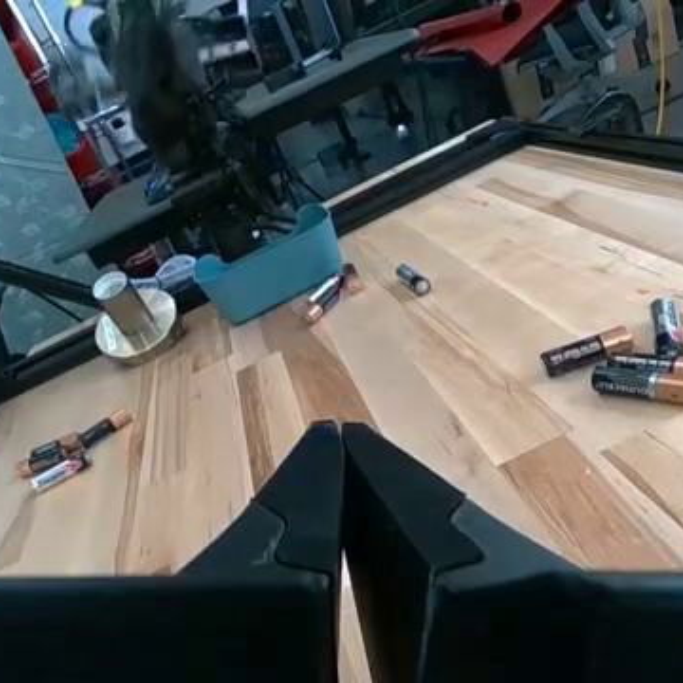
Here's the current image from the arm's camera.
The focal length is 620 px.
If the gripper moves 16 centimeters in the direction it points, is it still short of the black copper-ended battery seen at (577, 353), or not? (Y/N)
Y

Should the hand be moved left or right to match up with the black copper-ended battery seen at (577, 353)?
For the black copper-ended battery seen at (577, 353), it's right.

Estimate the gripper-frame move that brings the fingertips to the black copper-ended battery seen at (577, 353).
The hand-frame displacement from the fingertips to the black copper-ended battery seen at (577, 353) is 15.3 centimeters right, 7.4 centimeters down and 23.0 centimeters forward.

